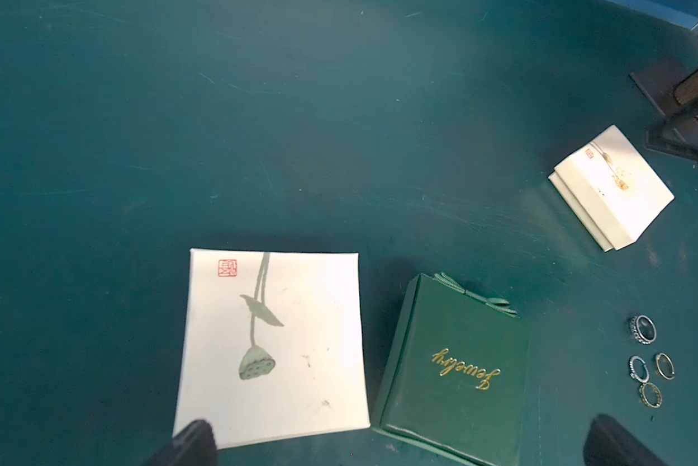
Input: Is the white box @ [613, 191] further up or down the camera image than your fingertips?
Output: Up.
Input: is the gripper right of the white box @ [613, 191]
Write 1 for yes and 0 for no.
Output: 0
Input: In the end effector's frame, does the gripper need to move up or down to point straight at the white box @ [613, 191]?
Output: Down.
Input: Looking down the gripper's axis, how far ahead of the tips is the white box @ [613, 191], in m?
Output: Roughly 0.228m.
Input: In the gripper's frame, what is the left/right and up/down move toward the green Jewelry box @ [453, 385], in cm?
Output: Right 2.8cm, down 9.0cm.
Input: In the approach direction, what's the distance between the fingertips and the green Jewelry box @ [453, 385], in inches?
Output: Roughly 3.2in.
